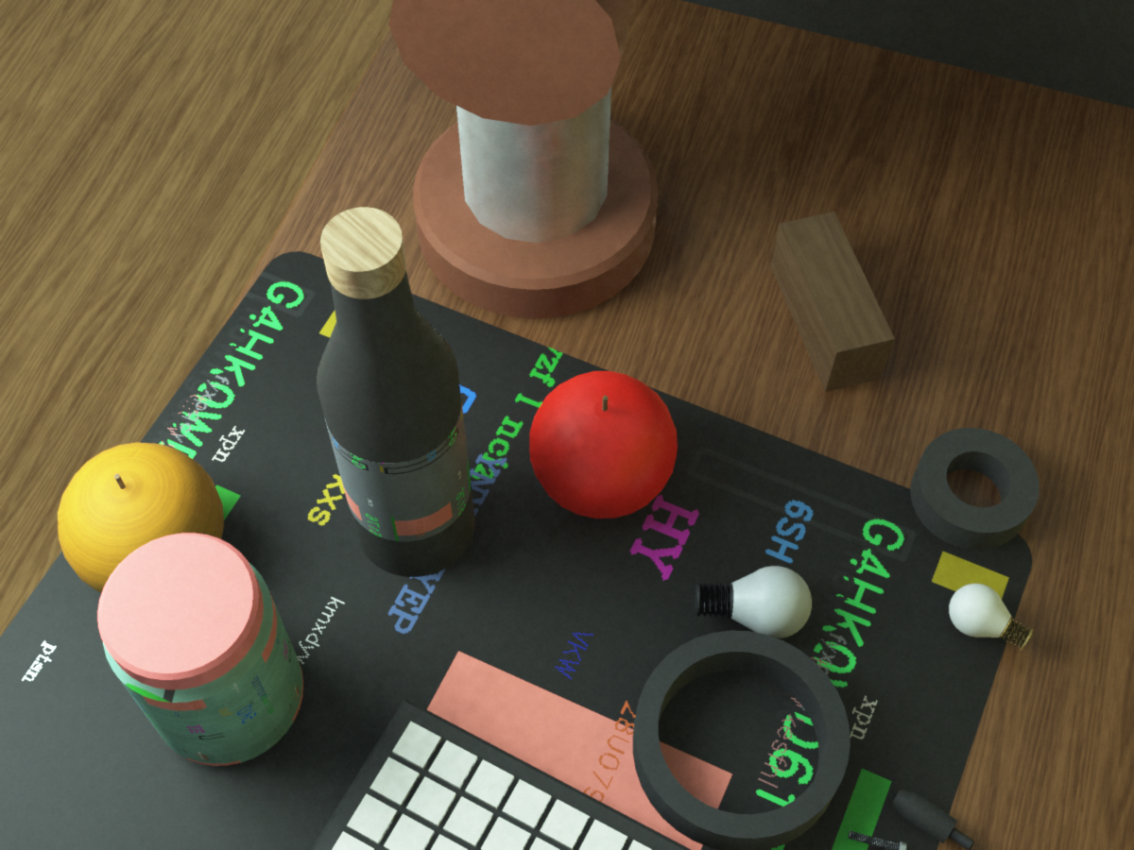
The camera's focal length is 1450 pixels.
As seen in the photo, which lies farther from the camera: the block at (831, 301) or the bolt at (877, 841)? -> The block sits farther back.
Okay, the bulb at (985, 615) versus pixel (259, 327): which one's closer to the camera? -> Closer: the bulb at (985, 615)
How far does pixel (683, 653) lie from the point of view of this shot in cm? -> It's roughly 67.3 centimeters from the lens.
